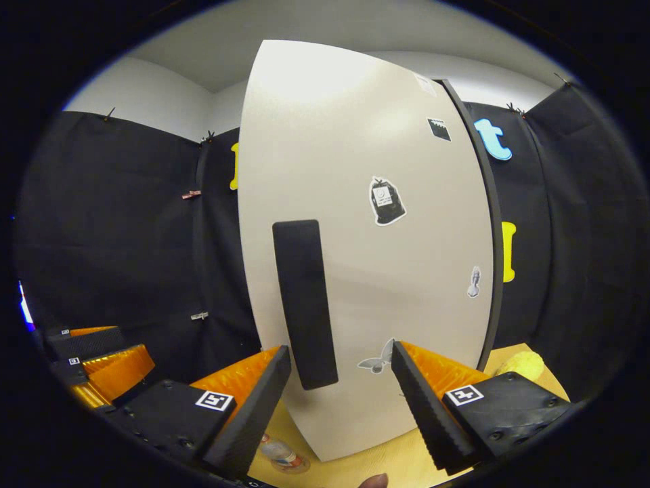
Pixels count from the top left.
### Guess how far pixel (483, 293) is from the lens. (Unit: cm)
Around 28.2 centimetres.

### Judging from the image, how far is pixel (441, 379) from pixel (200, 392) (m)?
Close to 0.118 metres.

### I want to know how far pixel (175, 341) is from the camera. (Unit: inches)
The camera is 32.5 inches from pixel (175, 341).

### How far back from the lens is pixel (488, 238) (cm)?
Close to 28.5 centimetres.

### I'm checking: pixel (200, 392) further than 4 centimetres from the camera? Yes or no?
yes

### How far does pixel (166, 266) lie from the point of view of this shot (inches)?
Pixel (166, 266) sits about 33.2 inches away.

